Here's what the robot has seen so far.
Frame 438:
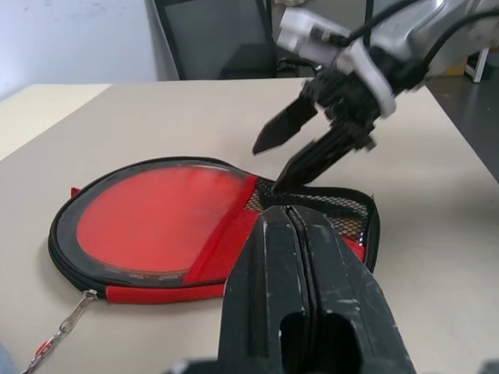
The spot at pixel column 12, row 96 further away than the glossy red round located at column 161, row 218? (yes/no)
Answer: yes
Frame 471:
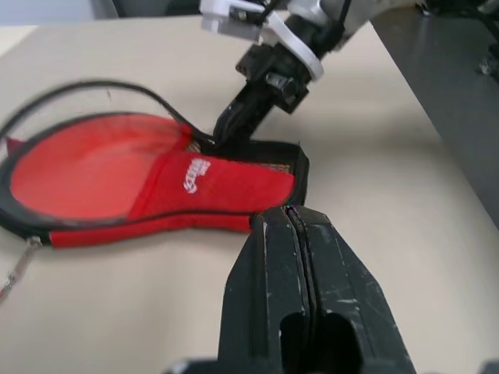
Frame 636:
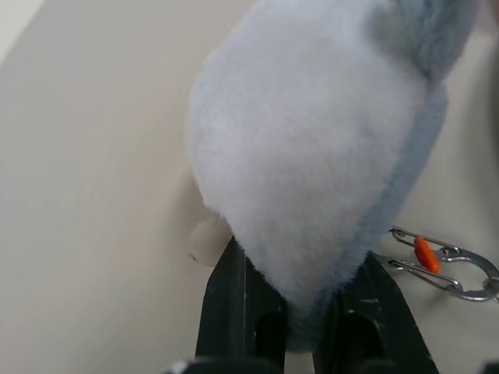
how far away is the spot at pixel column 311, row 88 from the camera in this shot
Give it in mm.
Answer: 63 mm
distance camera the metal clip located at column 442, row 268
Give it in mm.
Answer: 98 mm
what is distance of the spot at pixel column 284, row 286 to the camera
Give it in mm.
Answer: 62 mm
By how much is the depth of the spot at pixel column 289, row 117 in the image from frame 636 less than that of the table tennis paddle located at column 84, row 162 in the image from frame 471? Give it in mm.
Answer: 262 mm
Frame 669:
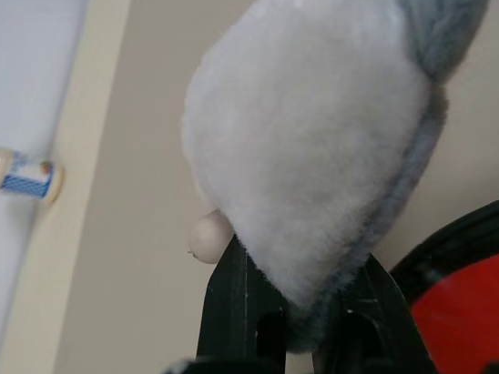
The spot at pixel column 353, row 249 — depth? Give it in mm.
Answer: 61 mm
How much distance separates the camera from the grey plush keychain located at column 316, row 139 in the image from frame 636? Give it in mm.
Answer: 60 mm
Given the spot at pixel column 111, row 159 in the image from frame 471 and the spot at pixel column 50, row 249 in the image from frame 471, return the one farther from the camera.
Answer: the spot at pixel column 111, row 159 in the image from frame 471
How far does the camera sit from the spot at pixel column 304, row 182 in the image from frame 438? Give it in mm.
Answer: 293 mm
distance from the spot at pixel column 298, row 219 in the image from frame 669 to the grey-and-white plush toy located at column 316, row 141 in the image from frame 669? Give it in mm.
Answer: 13 mm
